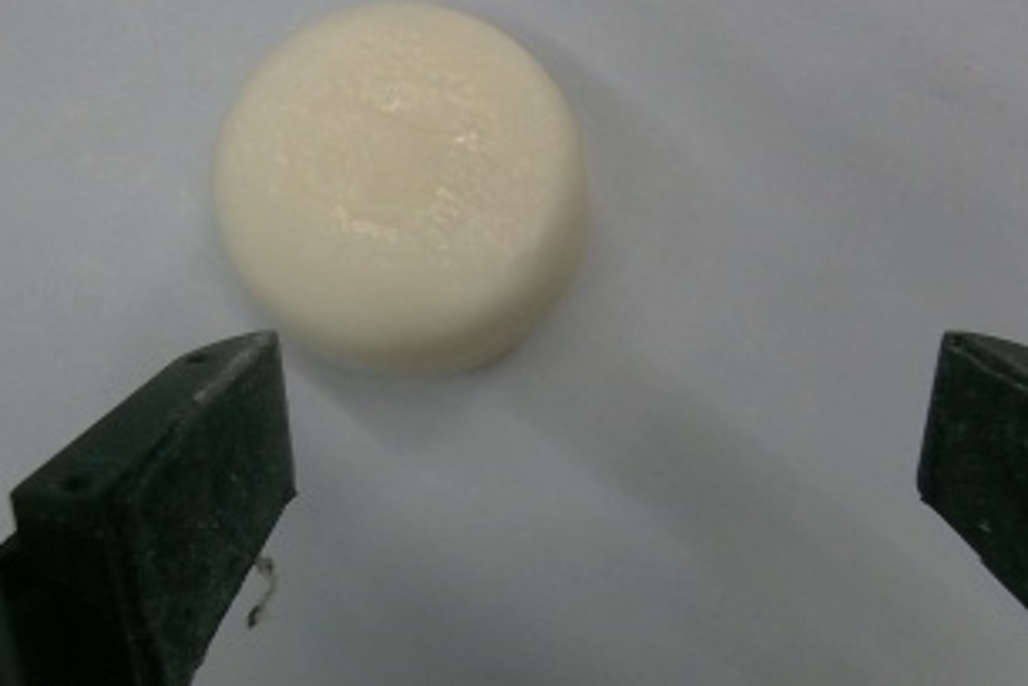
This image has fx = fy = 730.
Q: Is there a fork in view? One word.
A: No
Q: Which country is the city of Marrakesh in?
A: Morocco
Q: What's the z-distance of the soap bar near <398, 183> from the camera?
A: 4.7 inches.
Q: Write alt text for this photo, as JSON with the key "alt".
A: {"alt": "A round cream-coloured object on a pale surface, between two dark gripper fingers"}
Q: How wide does the soap bar near <398, 183> measure?
A: 2.4 inches.
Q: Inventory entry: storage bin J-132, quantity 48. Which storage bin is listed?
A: J-132
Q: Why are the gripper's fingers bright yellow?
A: The gripper's fingers aren't yellow; they are a very dark, nearly black colour.
